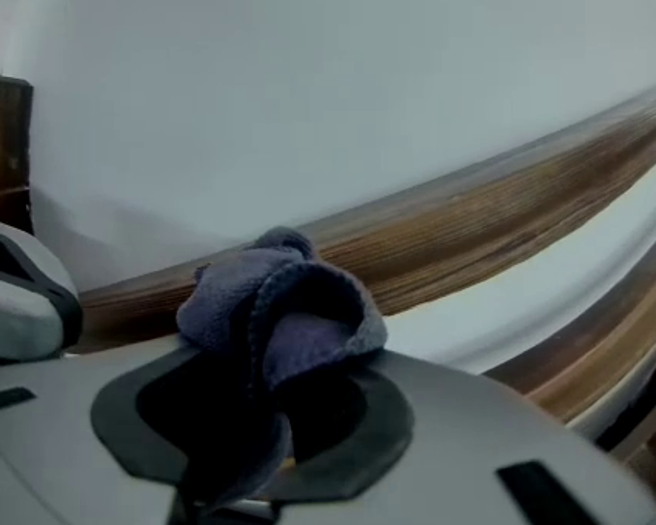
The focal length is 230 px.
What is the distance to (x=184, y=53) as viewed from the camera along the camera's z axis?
12.7cm

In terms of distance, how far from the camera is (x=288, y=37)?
138 millimetres

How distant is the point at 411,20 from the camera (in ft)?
0.46

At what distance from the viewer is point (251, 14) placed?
0.12 metres

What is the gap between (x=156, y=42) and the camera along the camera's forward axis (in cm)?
11.5

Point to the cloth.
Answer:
[273, 308]

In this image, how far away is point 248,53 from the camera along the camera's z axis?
0.14 m

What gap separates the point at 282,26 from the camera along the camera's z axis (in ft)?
0.43

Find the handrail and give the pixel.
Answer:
(513, 207)

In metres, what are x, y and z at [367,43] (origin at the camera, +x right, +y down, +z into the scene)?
(0.045, -0.177, 0.147)

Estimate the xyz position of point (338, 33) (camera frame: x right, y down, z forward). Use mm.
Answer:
(21, -186, 141)

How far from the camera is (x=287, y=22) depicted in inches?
5.16
